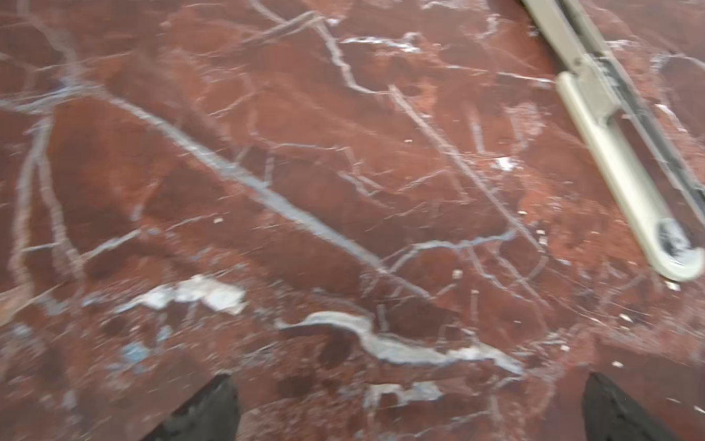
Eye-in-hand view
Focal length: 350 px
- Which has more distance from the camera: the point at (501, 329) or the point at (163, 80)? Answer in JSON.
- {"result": "point at (163, 80)"}
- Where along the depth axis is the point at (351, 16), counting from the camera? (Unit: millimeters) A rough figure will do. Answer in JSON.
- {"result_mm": 256}
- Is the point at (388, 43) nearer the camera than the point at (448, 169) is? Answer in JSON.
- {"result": false}
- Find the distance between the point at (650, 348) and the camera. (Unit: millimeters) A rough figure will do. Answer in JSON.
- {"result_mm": 180}
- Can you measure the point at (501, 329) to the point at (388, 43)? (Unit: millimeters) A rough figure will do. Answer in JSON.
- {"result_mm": 196}
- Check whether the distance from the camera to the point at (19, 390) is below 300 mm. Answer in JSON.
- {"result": true}
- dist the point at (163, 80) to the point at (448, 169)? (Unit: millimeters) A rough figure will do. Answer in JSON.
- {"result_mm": 183}
